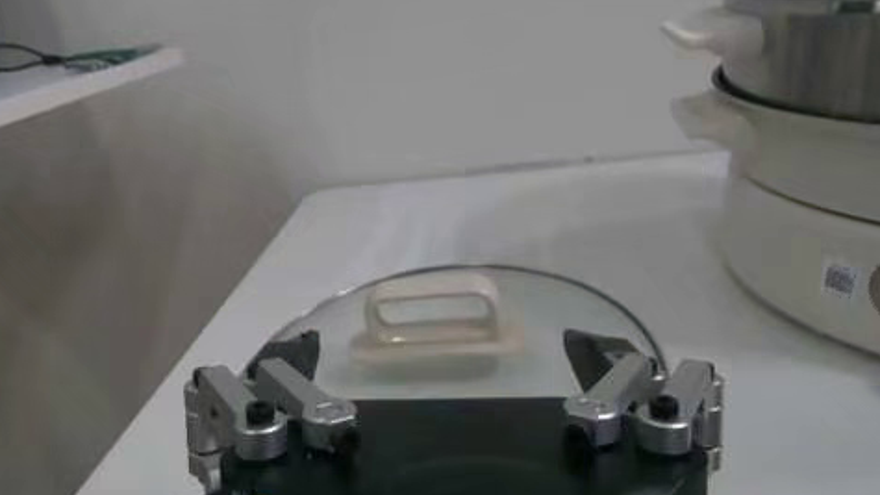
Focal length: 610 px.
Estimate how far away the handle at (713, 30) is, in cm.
40.0
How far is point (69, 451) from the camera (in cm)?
105.2
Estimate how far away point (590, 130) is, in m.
0.74
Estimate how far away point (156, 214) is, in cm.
85.6
